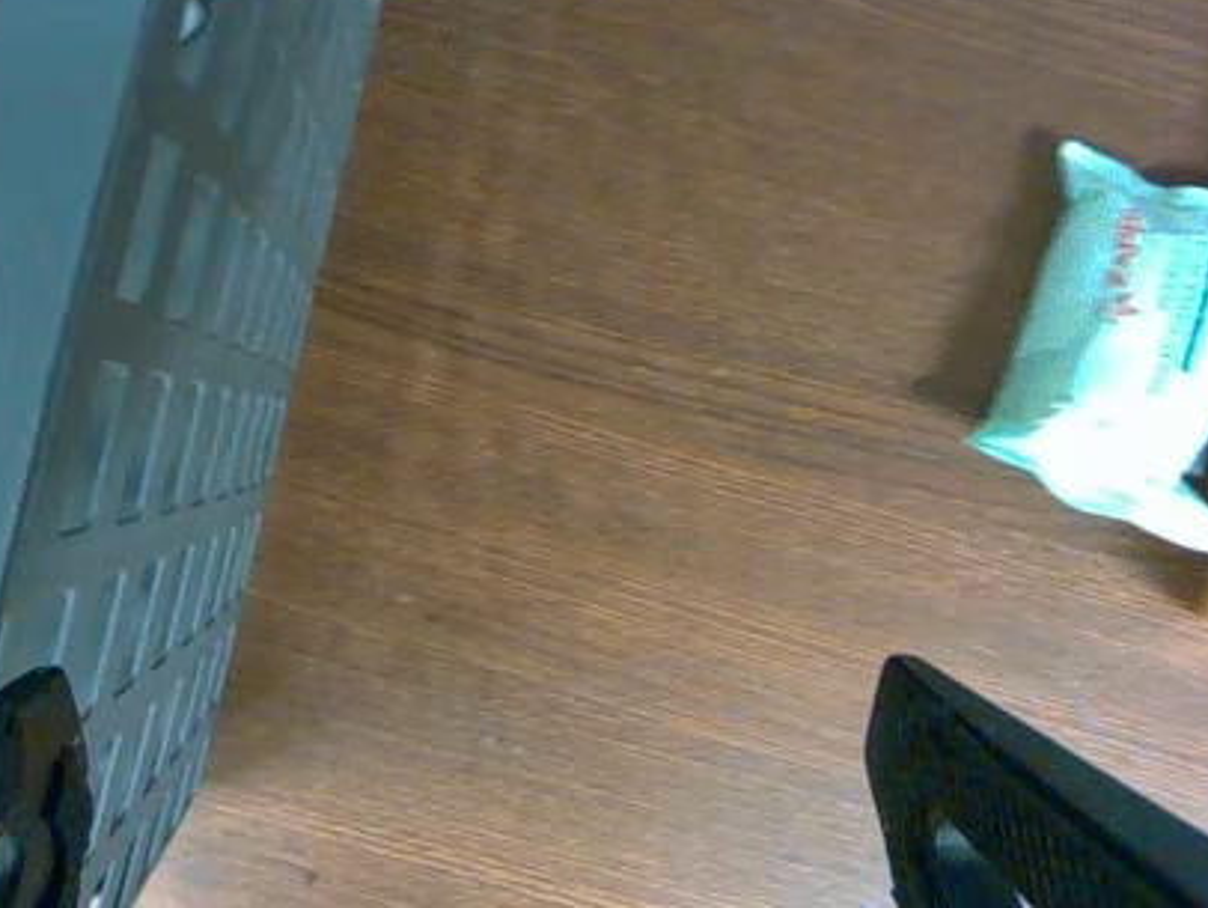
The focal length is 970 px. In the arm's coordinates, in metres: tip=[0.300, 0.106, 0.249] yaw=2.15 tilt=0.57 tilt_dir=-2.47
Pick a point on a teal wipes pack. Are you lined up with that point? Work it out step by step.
Teal wipes pack: at (1170, 266)
Going straight down, the gripper lands at: (517, 547)
Error right in the image: about 0.215 m
Error up in the image: about 0.097 m
Image right, in the arm's axes = (cos(yaw), sin(yaw)) = (cos(2.15), sin(2.15)) = (-0.547, 0.837)
Image up, in the arm's axes = (-sin(yaw), cos(yaw)) = (-0.837, -0.547)
Move = error right * image right + error up * image up = 0.215 * (-0.547, 0.837) + 0.097 * (-0.837, -0.547) = (-0.199, 0.127) m
New position = tip + move = (0.300, 0.106) + (-0.199, 0.127) = (0.101, 0.233) m
Length of the move = sqrt((-0.199)^2 + 0.127^2) = 0.236 m
Lined up (within 0.02 m)? 0.236 >= 0.02, so no
